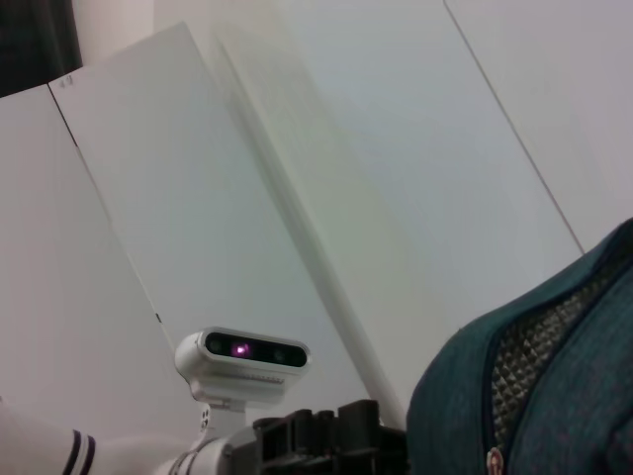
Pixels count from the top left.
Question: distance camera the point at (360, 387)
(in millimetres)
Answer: Approx. 1385 mm

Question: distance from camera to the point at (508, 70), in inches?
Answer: Approx. 25.8 in

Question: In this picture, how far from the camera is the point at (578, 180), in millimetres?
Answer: Approx. 636 mm

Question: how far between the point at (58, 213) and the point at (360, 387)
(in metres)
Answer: Approx. 0.817 m

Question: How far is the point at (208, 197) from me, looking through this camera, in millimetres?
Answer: Approx. 1443 mm

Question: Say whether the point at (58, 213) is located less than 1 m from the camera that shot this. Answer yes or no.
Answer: No

